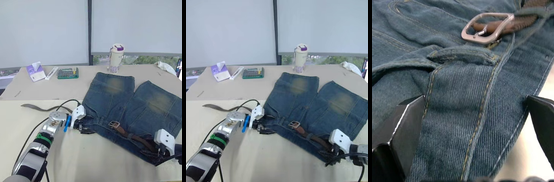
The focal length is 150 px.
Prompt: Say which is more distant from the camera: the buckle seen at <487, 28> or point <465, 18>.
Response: Point <465, 18>.

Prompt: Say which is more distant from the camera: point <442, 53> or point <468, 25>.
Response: Point <468, 25>.

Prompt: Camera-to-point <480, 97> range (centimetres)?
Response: 9.2cm.

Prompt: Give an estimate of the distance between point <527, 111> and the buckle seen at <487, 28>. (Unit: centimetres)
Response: 8.7cm.

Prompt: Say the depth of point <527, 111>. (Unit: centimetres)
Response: 9.7cm.

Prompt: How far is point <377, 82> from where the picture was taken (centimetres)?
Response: 10.7cm.

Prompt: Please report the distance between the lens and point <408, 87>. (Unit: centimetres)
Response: 10.6cm.

